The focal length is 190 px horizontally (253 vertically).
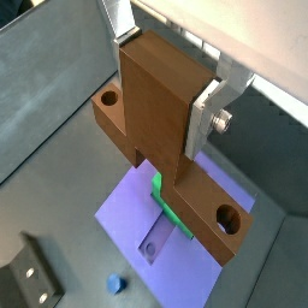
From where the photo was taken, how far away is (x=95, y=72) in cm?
55.6

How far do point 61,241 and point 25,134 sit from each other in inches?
8.98

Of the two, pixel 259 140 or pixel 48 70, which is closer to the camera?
pixel 259 140

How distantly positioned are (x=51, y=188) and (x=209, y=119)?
1.469 feet

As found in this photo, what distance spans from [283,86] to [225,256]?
119mm

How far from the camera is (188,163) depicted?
0.539ft

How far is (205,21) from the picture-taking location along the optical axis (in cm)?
7.2

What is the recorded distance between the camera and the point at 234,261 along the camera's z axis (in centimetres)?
38.6

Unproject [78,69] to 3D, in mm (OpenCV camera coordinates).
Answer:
(-204, -181, 531)

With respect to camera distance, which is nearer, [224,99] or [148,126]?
[224,99]

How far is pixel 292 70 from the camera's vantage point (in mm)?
58

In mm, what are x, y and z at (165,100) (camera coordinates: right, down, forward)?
(9, -25, 117)

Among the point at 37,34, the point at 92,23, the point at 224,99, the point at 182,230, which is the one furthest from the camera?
the point at 92,23

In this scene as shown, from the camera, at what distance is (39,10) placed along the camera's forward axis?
18.65 inches

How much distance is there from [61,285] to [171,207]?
0.323m

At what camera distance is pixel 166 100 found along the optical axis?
117 millimetres

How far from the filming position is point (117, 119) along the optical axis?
7.83 inches
